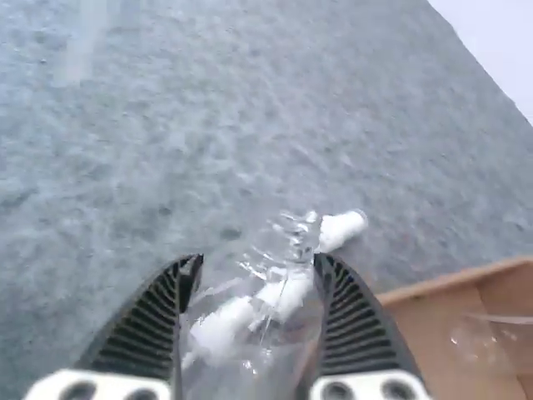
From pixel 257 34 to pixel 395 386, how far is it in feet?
0.948

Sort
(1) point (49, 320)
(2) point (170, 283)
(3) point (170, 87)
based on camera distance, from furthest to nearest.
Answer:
(3) point (170, 87)
(1) point (49, 320)
(2) point (170, 283)

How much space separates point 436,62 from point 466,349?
0.255 metres

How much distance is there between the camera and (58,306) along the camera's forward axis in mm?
194

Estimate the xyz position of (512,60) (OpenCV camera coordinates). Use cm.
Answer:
(23.7, -13.9, 37.3)

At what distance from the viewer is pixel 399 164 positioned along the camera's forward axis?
0.951 feet

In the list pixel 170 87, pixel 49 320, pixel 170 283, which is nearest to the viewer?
pixel 170 283

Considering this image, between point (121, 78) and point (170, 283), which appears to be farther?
point (121, 78)

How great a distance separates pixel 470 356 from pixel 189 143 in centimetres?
23.3

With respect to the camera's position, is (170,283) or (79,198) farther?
(79,198)

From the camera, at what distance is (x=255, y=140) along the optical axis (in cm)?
26.6

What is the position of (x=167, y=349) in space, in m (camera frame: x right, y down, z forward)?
(-0.024, 0.034, 0.086)

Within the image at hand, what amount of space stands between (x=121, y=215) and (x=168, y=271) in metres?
0.125

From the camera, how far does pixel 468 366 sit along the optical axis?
24.4cm

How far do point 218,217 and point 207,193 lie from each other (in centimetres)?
1.8

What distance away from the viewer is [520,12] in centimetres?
36.6

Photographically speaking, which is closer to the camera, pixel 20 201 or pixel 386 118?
pixel 20 201

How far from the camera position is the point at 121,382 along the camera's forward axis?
0.240ft

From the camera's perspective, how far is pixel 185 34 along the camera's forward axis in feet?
0.941

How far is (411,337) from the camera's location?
240 millimetres

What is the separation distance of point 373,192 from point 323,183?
1.52 inches

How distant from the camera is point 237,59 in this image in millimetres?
290

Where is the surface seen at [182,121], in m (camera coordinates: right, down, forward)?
(-0.063, -0.053, 0.256)
